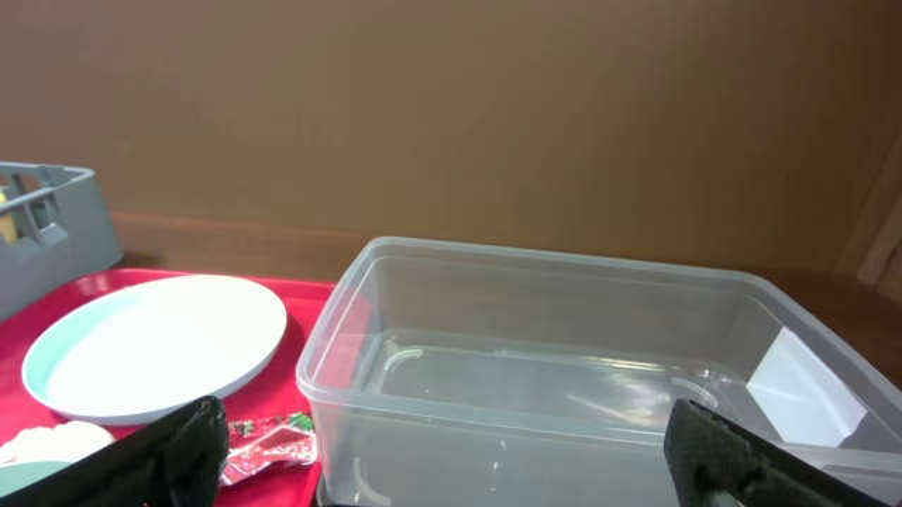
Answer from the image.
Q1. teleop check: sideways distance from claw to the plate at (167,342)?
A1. Left: 0.237 meters

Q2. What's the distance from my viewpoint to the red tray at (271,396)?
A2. About 0.342 meters

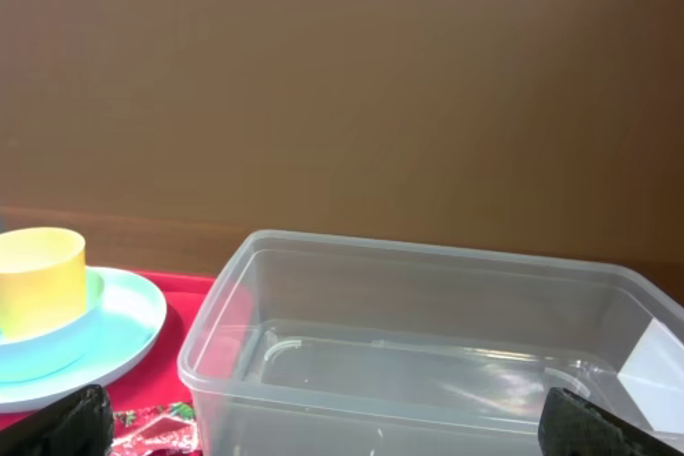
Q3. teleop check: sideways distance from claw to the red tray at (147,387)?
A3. Left: 0.136 meters

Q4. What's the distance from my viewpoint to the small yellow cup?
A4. About 0.310 meters

